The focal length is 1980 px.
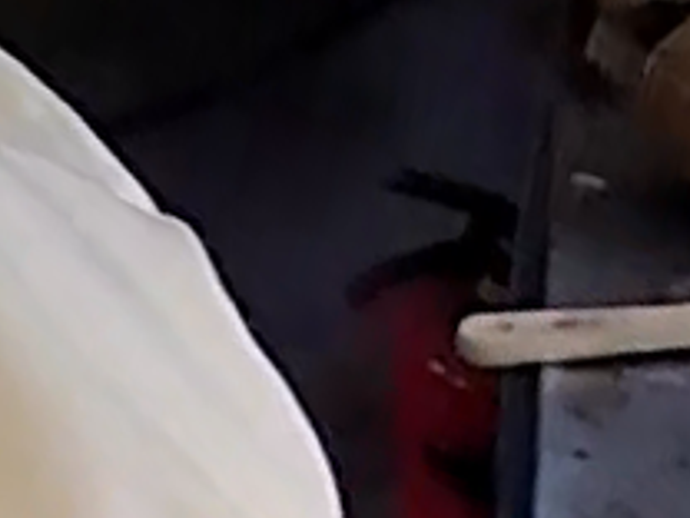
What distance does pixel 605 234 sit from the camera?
2.867 ft

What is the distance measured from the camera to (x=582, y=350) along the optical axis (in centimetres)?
72.5

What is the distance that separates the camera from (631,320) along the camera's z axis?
2.415 feet

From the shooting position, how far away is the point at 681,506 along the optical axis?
0.663 metres

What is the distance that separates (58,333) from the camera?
21.3cm

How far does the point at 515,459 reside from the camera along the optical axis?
674 millimetres

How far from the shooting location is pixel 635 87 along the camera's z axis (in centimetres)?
91.7

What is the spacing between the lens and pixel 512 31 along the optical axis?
1110 millimetres
